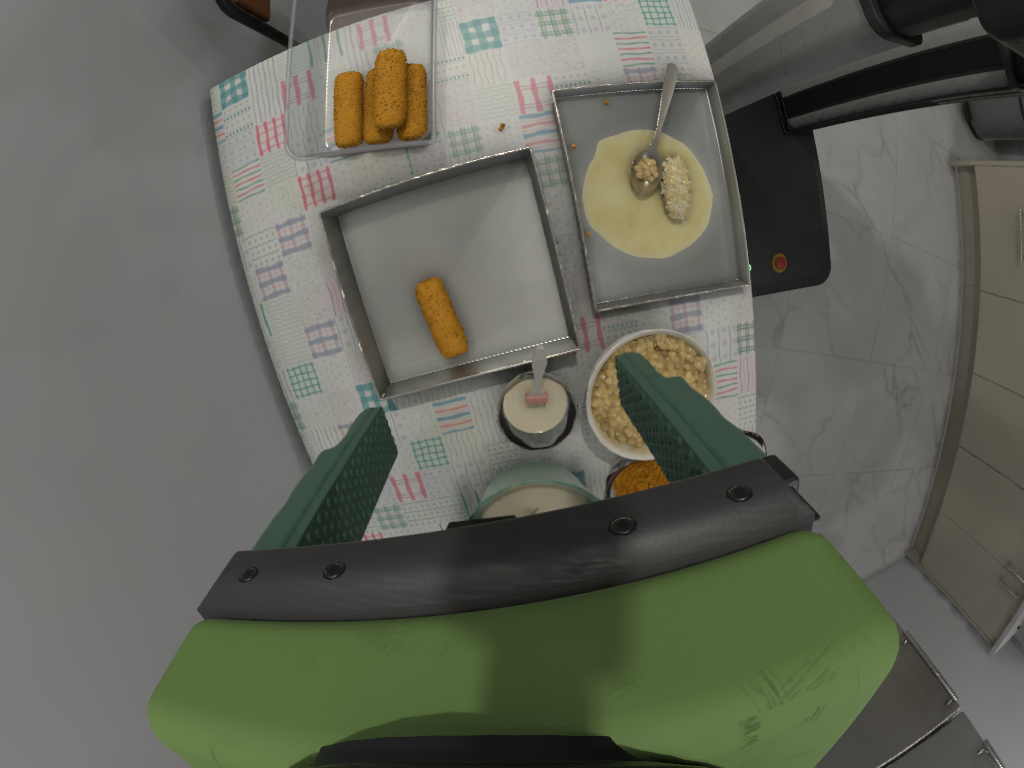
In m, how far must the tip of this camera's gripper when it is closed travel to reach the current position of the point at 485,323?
0.29

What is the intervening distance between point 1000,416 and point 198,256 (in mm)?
2514

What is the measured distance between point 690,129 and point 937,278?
1.79m

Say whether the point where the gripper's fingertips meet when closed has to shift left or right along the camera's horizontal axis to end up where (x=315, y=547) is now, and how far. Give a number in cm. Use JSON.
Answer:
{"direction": "left", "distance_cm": 3.4}

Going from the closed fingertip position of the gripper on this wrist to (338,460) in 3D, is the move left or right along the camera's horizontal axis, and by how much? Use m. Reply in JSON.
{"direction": "left", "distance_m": 0.054}

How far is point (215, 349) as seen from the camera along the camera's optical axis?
38.6 cm

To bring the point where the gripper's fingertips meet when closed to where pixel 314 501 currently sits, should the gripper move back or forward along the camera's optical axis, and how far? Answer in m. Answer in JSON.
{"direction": "back", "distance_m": 0.070}

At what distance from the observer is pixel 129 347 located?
26.4 cm

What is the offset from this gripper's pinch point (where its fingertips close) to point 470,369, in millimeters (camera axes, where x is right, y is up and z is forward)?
(-39, 25, 272)

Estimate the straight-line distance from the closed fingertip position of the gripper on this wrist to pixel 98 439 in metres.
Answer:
0.30

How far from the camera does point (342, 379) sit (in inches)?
19.01

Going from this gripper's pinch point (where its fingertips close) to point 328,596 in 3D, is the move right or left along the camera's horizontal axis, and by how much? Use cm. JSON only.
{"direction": "left", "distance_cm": 2.6}

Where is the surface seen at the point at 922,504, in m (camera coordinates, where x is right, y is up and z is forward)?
(2.253, -0.661, 1.582)

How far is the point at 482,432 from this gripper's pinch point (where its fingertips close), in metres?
0.33

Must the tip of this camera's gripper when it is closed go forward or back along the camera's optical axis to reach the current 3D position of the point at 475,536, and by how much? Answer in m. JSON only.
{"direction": "back", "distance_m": 0.114}

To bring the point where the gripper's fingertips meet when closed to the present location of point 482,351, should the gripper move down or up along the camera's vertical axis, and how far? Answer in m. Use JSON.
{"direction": "up", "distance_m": 0.045}

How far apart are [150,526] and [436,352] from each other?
33.6cm

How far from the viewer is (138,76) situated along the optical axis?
0.808 feet

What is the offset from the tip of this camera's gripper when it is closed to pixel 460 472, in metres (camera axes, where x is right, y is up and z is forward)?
(-0.059, -0.099, 0.341)

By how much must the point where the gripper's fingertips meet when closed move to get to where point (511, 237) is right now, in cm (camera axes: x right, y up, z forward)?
(0.4, 16.1, 24.9)
